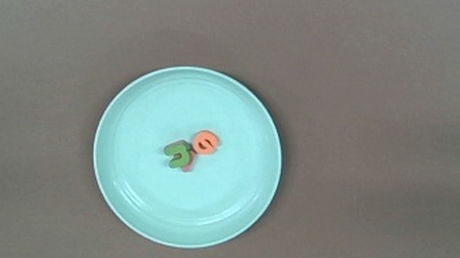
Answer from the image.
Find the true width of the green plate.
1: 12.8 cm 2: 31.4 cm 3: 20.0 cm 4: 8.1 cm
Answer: 3
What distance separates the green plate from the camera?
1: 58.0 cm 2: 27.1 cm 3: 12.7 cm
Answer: 1
